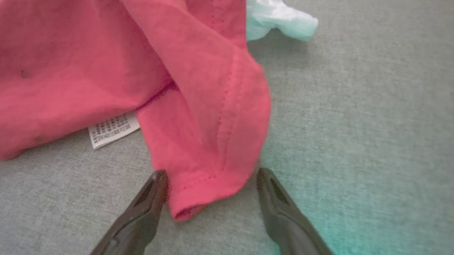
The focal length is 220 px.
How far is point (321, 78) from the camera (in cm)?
12.8
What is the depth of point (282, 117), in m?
0.12
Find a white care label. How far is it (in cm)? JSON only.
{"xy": [110, 130], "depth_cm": 12.3}
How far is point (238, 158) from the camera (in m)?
0.09
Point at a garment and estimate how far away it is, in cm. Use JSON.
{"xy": [90, 48], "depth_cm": 11.6}
